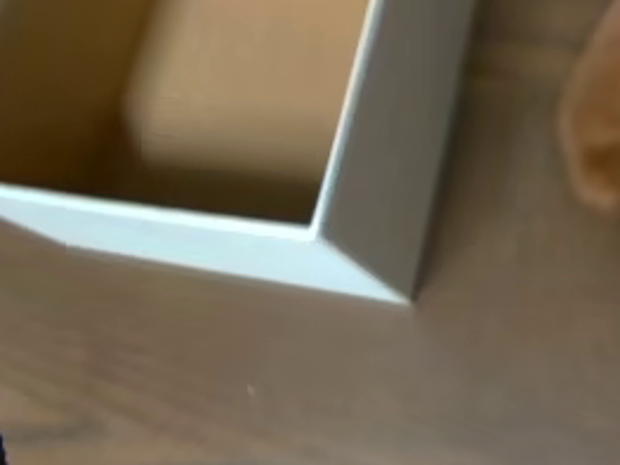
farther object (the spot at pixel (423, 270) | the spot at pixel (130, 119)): the spot at pixel (130, 119)
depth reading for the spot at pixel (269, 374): 33 centimetres
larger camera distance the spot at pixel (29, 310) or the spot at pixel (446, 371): the spot at pixel (29, 310)
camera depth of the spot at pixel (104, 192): 40 centimetres
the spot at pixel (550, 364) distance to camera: 29 centimetres
